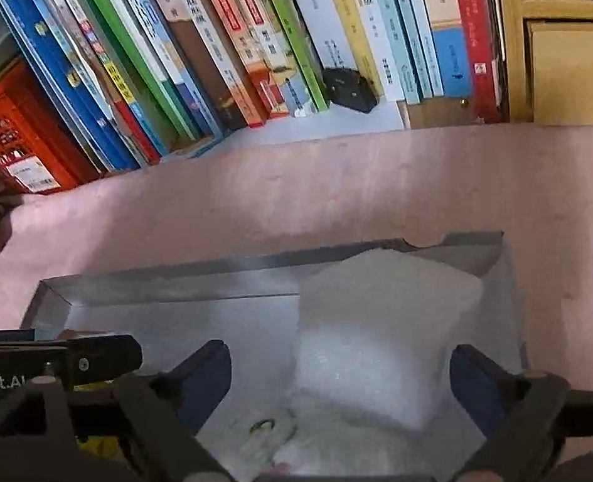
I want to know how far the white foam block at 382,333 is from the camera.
16.3 centimeters

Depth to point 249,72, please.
34.2 centimeters

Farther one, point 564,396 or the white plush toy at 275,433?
the white plush toy at 275,433

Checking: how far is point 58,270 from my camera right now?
34.4 centimeters

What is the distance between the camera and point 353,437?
15.0 centimeters

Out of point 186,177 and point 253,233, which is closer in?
point 253,233

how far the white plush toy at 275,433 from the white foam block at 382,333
5.2 centimeters

